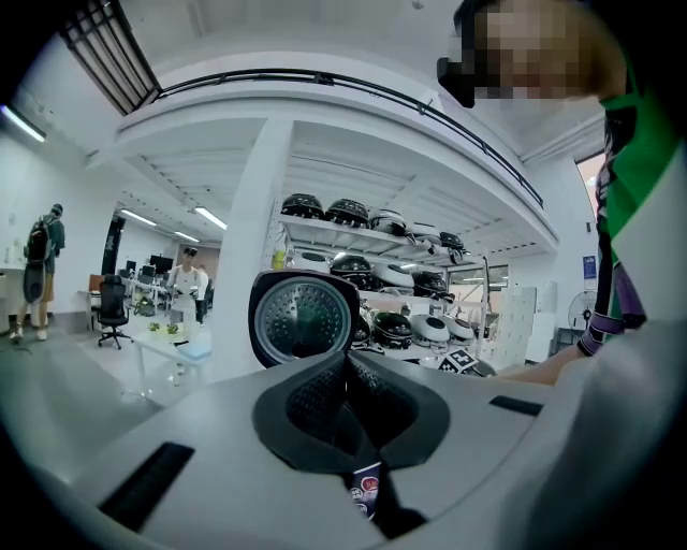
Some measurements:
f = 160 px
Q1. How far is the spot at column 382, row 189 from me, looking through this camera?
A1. The range from the camera to the spot at column 382, row 189 is 7.1 ft.

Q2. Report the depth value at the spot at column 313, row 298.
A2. Along the camera's viewing axis, the spot at column 313, row 298 is 1.3 ft out.

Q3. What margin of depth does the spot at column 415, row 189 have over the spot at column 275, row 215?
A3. Subtracting the depth of the spot at column 275, row 215 from that of the spot at column 415, row 189 gives 2.9 ft.

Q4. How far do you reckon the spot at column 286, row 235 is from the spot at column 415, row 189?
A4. The segment joining the spot at column 286, row 235 and the spot at column 415, row 189 has a length of 5.5 ft.

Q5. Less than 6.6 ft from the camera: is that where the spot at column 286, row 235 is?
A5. yep

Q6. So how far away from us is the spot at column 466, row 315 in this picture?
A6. Relative to the camera, the spot at column 466, row 315 sits at a depth of 14.1 ft.

